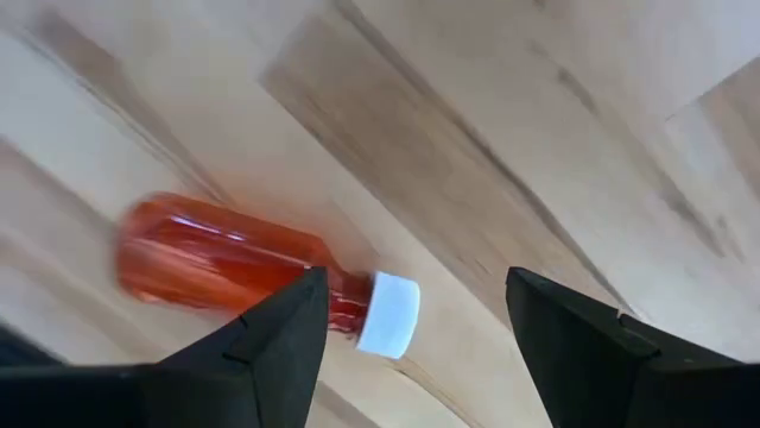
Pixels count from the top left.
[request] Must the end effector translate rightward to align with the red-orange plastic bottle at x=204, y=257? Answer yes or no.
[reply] No.
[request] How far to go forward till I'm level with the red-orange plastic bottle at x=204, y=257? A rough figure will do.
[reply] 2cm.
